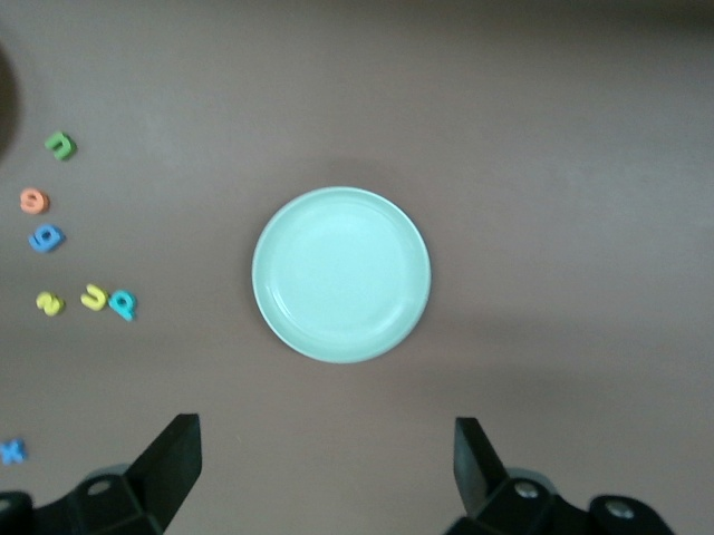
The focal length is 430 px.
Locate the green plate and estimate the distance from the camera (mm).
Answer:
(340, 274), 505 mm

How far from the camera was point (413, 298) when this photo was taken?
50.3cm

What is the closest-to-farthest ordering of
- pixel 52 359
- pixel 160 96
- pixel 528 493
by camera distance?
1. pixel 528 493
2. pixel 160 96
3. pixel 52 359

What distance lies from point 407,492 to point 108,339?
0.414 meters

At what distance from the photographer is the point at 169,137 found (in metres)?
0.487

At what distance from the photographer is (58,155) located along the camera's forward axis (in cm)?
47.8

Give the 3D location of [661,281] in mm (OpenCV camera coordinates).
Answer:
(368, 15, 522)

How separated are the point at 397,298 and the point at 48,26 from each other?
1.610 ft

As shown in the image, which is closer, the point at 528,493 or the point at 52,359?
the point at 528,493

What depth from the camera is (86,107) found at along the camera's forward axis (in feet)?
1.578

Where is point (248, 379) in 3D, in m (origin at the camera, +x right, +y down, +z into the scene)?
(-0.136, 0.134, 0.524)

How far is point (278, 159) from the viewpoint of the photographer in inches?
19.45

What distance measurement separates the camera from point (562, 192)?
507 mm

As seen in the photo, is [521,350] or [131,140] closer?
[131,140]

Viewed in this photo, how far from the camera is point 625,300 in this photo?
0.524 m

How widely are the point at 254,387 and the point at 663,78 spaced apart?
0.603 m

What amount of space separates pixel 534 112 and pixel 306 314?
13.97 inches

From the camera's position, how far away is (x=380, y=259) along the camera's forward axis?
50.3cm
